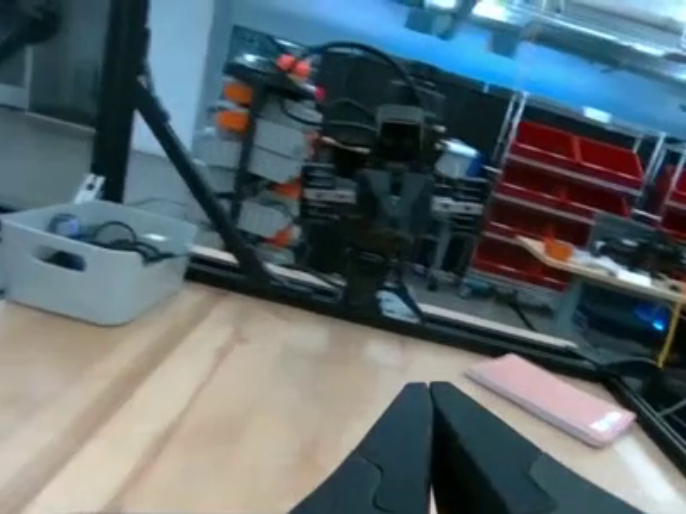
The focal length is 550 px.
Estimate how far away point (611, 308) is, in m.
3.27
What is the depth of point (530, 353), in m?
0.77
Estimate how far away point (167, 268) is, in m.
0.62
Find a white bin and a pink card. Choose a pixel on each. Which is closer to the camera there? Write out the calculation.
White bin: pixel (102, 295), depth ≈ 53.0 cm
Pink card: pixel (591, 417), depth ≈ 62.0 cm
Compare the depths: 53.0 < 62.0
Closer to the camera: white bin
